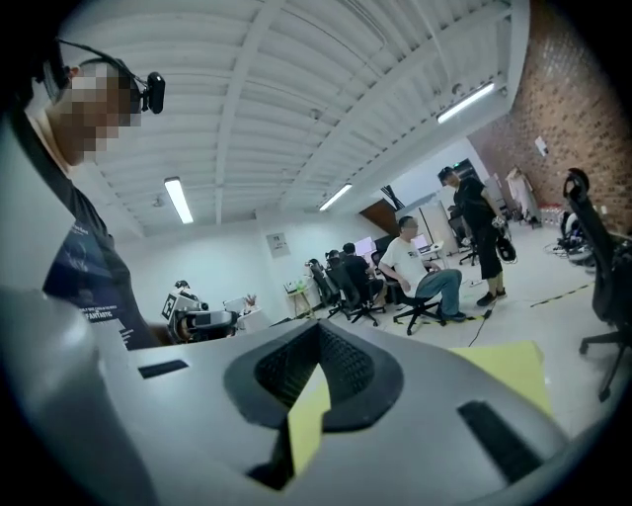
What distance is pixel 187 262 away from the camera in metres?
2.48

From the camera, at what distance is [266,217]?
3730 millimetres

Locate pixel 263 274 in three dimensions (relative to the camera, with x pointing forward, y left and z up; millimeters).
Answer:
(3272, 1237, -578)

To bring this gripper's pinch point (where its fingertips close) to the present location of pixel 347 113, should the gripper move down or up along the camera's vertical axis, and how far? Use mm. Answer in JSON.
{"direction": "up", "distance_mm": 1968}

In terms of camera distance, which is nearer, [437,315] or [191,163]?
[437,315]

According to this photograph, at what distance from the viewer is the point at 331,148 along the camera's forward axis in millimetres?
2137

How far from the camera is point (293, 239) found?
3955mm

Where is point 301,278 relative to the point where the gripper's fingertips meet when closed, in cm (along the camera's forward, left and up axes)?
(361.7, 38.8, -68.8)

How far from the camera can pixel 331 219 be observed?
4973mm

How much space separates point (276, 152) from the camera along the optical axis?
80.76 inches

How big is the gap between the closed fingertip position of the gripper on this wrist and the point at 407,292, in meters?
1.62

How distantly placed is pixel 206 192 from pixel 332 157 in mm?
2435

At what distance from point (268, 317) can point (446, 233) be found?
5063 millimetres

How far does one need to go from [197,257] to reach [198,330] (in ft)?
10.90

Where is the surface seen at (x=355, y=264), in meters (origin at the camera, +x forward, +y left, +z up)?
(2.154, -0.573, -0.227)

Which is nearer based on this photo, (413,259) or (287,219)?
(413,259)

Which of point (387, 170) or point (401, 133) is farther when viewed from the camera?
point (387, 170)

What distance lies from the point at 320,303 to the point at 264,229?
7.934ft

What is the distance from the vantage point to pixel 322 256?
427.2 cm

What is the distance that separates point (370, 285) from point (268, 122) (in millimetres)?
2592

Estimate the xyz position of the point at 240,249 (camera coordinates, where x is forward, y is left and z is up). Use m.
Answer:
(3.170, 1.745, -0.012)

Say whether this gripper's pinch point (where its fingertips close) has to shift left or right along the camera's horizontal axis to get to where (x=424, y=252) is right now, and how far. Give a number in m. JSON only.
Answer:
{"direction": "right", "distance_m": 1.481}

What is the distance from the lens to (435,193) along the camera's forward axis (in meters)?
3.27

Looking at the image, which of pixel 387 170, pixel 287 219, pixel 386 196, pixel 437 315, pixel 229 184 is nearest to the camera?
pixel 437 315

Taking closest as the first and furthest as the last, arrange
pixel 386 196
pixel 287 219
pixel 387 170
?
1. pixel 387 170
2. pixel 287 219
3. pixel 386 196

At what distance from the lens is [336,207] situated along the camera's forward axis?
4.91 meters

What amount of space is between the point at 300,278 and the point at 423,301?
284.4 centimetres
